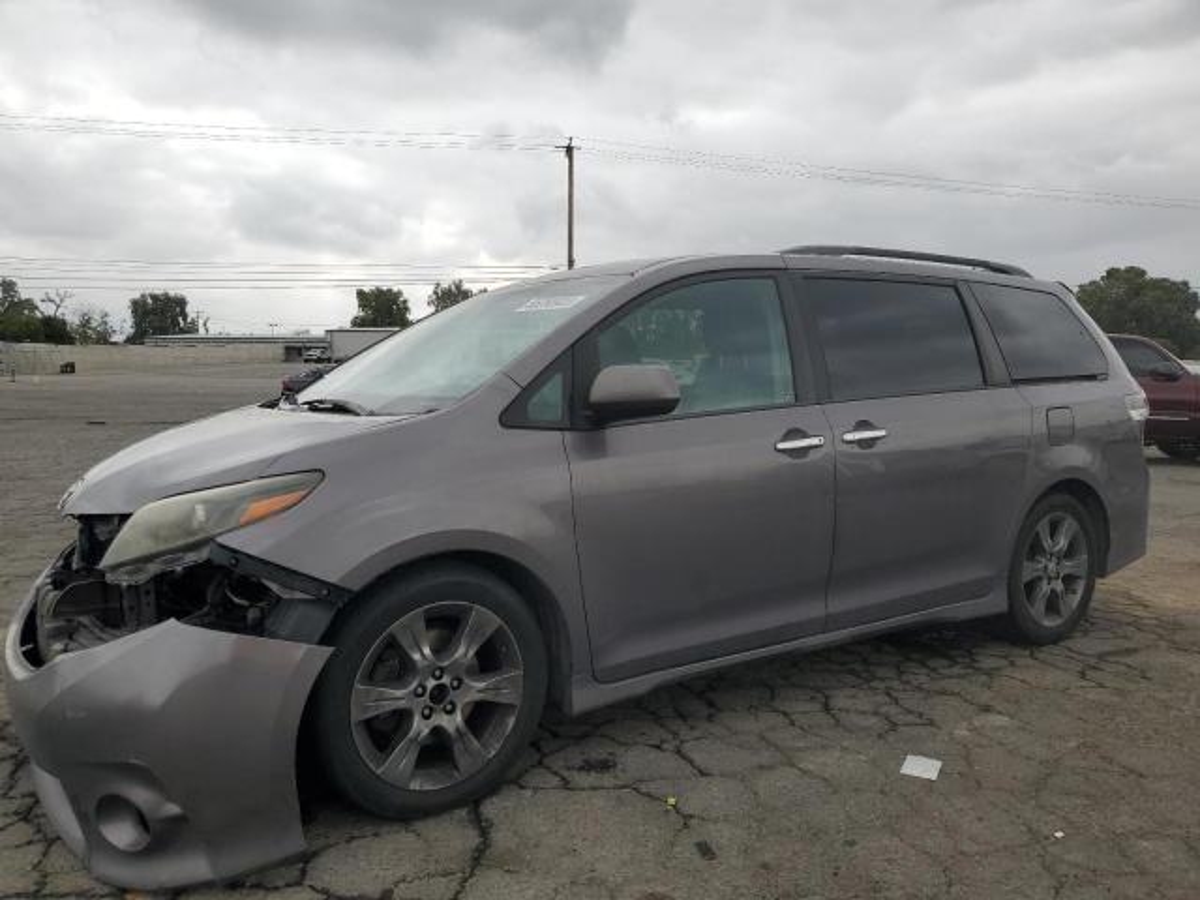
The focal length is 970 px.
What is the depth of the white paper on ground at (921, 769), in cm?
314.5
